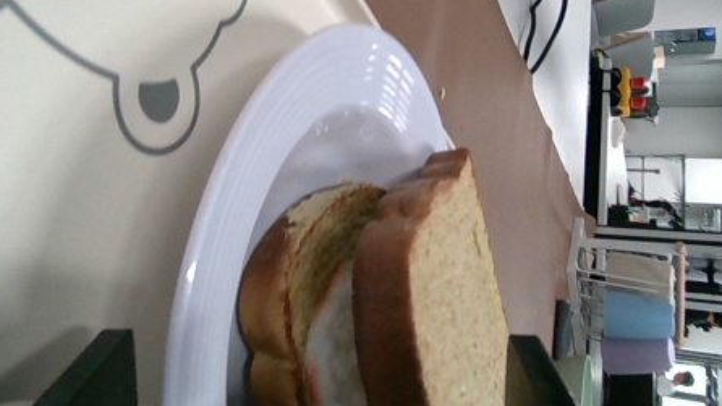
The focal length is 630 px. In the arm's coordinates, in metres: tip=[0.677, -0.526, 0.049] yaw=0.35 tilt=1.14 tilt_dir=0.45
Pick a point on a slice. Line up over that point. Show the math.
Slice: pixel (431, 335)
Where the gripper would land: (167, 342)
Offset right in the picture ≈ 0.051 m
Offset up in the picture ≈ -0.005 m
Picture right, in the arm's axes = (cos(yaw), sin(yaw)) = (cos(0.35), sin(0.35)) = (0.939, 0.343)
Picture up, in the arm's axes = (-sin(yaw), cos(yaw)) = (-0.343, 0.939)
Move = offset right × picture right + offset up × picture up = 0.051 × (0.939, 0.343) + (-0.005) × (-0.343, 0.939) = (0.050, 0.013) m
New position = tip + move = (0.677, -0.526) + (0.050, 0.013) = (0.727, -0.513) m
Distance to move = √(0.050² + 0.013²) = 0.052 m
Lined up already (within 0.02 m)? 0.052 ≥ 0.02, so no
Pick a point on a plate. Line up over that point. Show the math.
Plate: pixel (345, 109)
Where the gripper would land: (167, 342)
Offset right in the picture ≈ 0.063 m
Offset up in the picture ≈ 0.071 m
Picture right, in the arm's axes = (cos(yaw), sin(yaw)) = (cos(0.35), sin(0.35)) = (0.939, 0.343)
Picture up, in the arm's axes = (-sin(yaw), cos(yaw)) = (-0.343, 0.939)
Move = offset right × picture right + offset up × picture up = 0.063 × (0.939, 0.343) + 0.071 × (-0.343, 0.939) = (0.035, 0.088) m
New position = tip + move = (0.677, -0.526) + (0.035, 0.088) = (0.712, -0.438) m
Distance to move = √(0.035² + 0.088²) = 0.095 m
Lined up already (within 0.02 m)? 0.095 ≥ 0.02, so no
